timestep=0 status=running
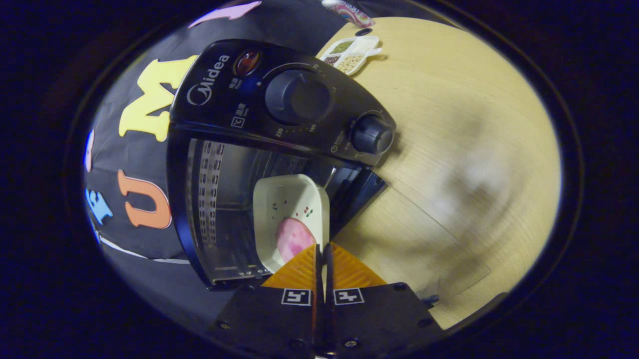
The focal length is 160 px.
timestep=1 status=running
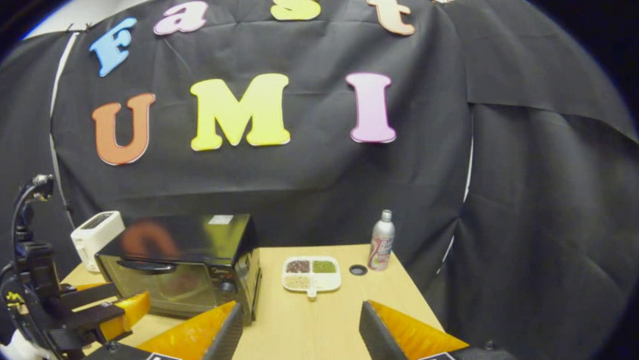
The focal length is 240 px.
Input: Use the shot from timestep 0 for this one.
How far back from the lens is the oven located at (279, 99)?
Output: The oven located at (279, 99) appears at a camera distance of 6.7 centimetres.
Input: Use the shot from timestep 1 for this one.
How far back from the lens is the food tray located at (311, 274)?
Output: Measured from the camera, the food tray located at (311, 274) is 58.6 centimetres away.
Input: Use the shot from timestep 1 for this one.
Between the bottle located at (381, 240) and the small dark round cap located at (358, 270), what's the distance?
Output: The small dark round cap located at (358, 270) lies at a distance from the bottle located at (381, 240) of about 12.5 centimetres.
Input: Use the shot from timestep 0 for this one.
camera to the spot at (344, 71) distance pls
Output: As far as I can tell, the spot at (344, 71) is 21.3 centimetres from the camera.
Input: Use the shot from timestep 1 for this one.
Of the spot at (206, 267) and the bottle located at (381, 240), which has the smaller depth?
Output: Of the spot at (206, 267) and the bottle located at (381, 240), the lower depth value goes to the spot at (206, 267).
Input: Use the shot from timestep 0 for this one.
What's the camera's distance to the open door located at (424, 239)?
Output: The picture puts the open door located at (424, 239) at a depth of 13.7 centimetres.
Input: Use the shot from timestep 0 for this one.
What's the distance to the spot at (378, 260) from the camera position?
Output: The depth at the spot at (378, 260) is 17.0 centimetres.
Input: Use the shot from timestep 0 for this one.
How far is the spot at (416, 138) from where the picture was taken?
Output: The estimated depth of the spot at (416, 138) from the camera is 15.3 centimetres.
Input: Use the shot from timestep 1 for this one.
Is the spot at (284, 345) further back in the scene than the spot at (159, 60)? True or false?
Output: false
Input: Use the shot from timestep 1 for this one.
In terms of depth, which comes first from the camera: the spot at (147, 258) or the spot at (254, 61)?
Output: The nearer to the camera, of the spot at (147, 258) and the spot at (254, 61), is the spot at (147, 258).
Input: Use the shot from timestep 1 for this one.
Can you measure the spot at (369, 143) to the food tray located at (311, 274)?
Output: The Euclidean distance from the spot at (369, 143) to the food tray located at (311, 274) measures 51.6 centimetres.
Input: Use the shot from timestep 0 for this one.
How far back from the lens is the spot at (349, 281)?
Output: From where the picture was taken, the spot at (349, 281) is about 7.9 centimetres away.
